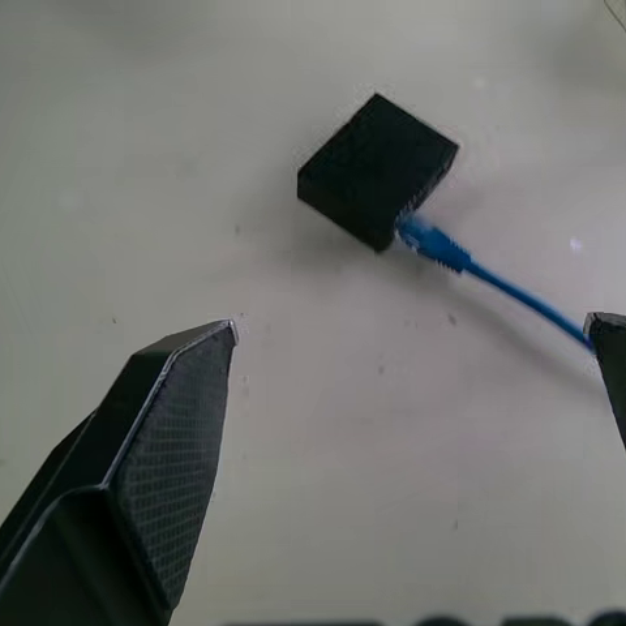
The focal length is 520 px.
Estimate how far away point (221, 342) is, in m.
0.094
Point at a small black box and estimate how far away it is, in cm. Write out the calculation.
Location: (384, 162)
Edge pixels: (333, 136), (419, 204)
Size in pixels = √((419 - 333)² + (204 - 136)²) = 110 px
True size ≈ 4.3 cm
Distance = focal length × true size / size in pixels = 520 × 4.3 / 110 = 20.3 cm
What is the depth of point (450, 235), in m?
0.211
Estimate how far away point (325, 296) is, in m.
0.191
